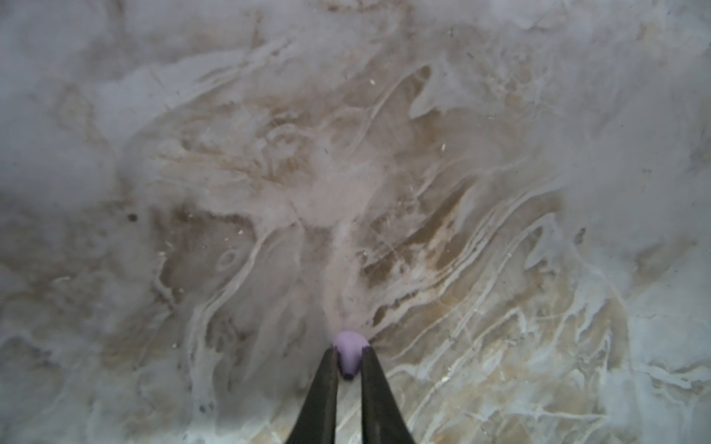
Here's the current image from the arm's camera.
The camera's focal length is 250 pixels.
Prompt: Along the gripper's pointing direction, how far is the fingertip plane from the lavender earbud in centimetres?
Response: Roughly 0.9 cm

